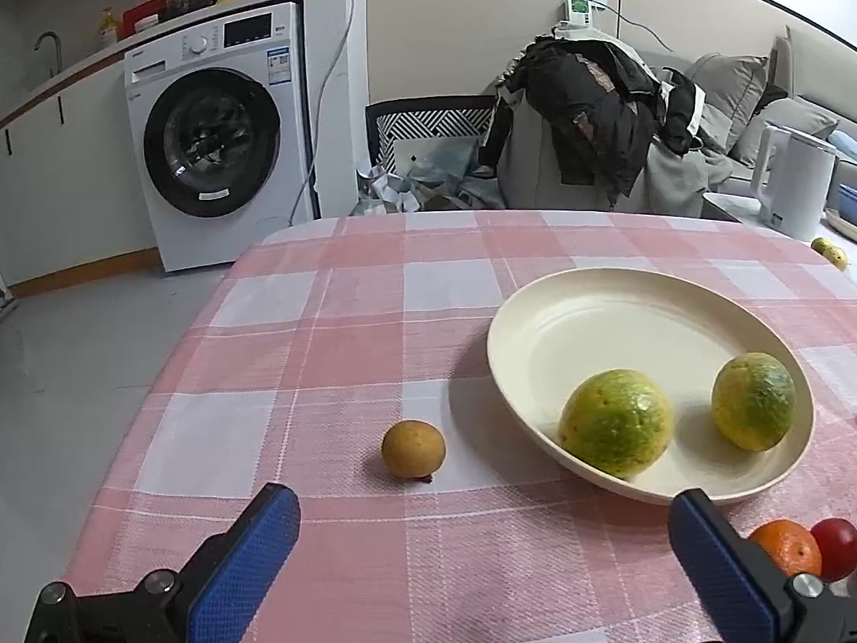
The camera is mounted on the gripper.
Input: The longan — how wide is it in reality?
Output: The longan measures 2.8 cm across.
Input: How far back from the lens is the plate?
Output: Seen from the camera, the plate lies at a depth of 29.0 cm.
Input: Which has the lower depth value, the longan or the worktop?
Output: Of the longan and the worktop, the shallower in depth is the longan.
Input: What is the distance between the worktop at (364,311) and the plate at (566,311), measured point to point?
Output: Measured in 3D, the distance from the worktop to the plate is 14.0 cm.
